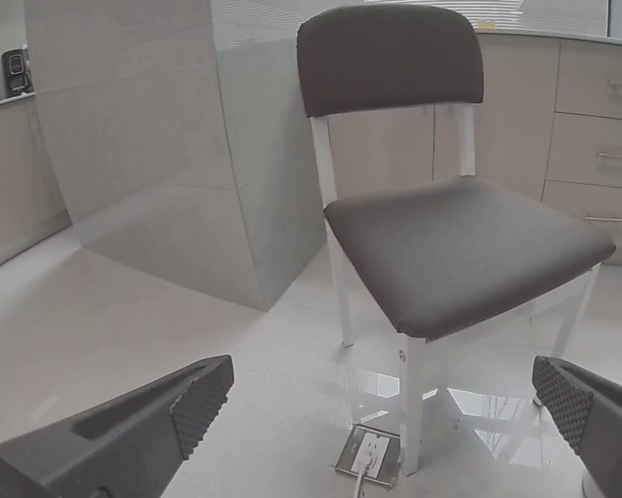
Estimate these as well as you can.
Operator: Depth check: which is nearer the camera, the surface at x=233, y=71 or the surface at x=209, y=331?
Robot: the surface at x=233, y=71
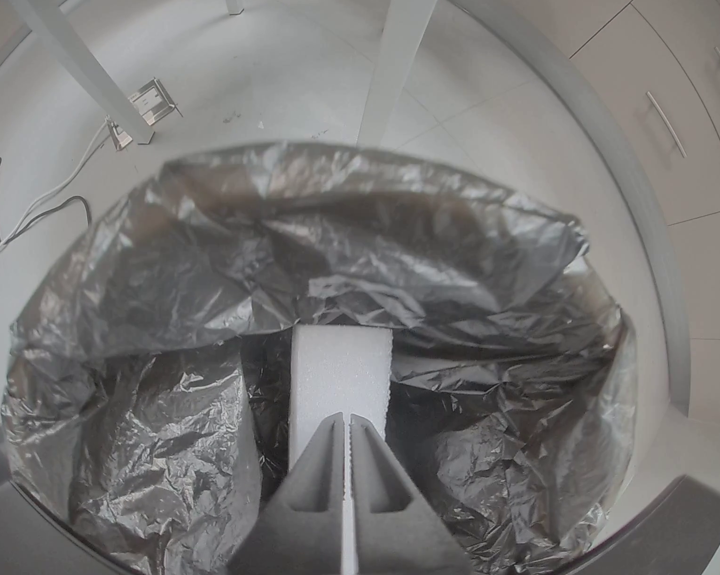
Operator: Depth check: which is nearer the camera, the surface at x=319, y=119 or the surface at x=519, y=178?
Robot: the surface at x=319, y=119
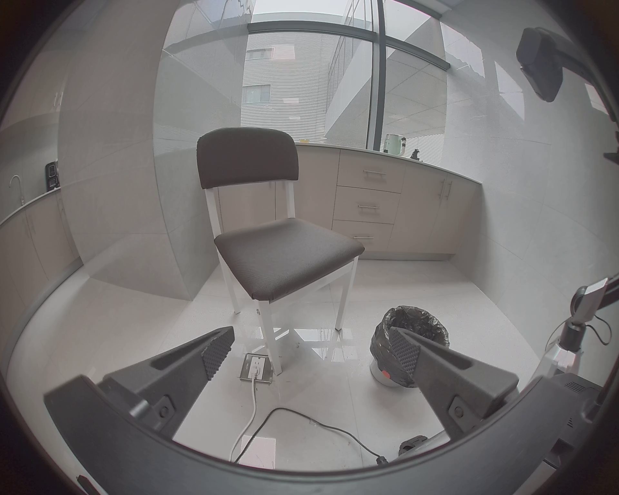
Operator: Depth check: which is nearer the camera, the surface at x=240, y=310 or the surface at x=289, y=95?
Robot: the surface at x=240, y=310
